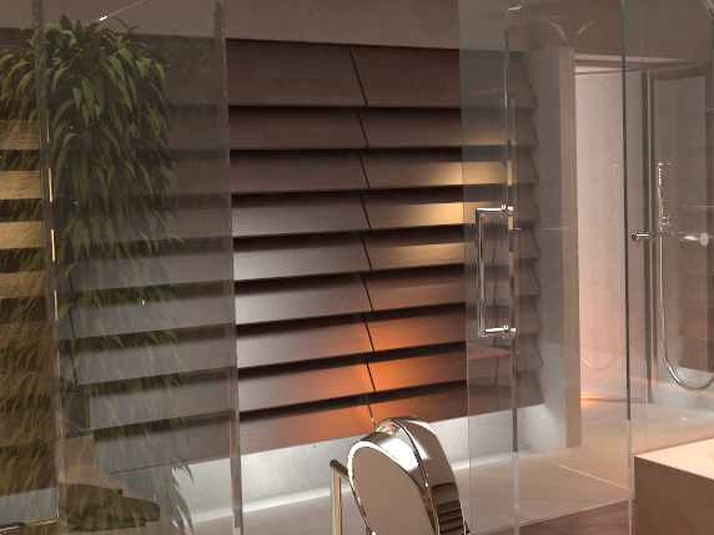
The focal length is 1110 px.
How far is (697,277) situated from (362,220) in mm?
1931

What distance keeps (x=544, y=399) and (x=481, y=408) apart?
0.57 meters

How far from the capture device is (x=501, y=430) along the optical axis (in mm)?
3524

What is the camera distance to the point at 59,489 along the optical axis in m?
2.07

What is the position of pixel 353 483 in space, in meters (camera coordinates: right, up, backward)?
(0.00, -0.19, -1.00)

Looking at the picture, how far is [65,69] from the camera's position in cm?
203

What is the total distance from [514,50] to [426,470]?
11.5 feet

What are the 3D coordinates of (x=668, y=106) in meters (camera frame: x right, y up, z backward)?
(0.98, 0.51, -3.42)

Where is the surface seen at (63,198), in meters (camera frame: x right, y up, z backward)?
(-0.53, 0.12, -2.04)

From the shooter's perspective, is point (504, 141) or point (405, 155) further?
point (405, 155)

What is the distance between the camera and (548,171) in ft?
14.2

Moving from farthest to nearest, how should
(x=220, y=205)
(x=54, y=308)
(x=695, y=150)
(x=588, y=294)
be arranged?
(x=588, y=294)
(x=695, y=150)
(x=220, y=205)
(x=54, y=308)

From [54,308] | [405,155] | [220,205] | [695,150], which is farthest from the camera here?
[405,155]

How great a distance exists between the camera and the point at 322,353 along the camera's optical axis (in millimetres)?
5038

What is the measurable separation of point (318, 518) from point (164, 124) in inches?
110

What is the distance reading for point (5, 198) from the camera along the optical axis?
2311 millimetres

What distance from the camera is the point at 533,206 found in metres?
4.29

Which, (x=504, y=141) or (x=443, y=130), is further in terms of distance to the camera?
(x=443, y=130)

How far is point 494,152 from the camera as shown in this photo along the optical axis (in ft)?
11.3

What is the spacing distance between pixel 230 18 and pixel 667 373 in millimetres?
2470

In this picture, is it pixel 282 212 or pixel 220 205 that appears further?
pixel 282 212

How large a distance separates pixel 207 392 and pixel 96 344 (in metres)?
0.24

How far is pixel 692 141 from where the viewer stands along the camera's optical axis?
3480 mm
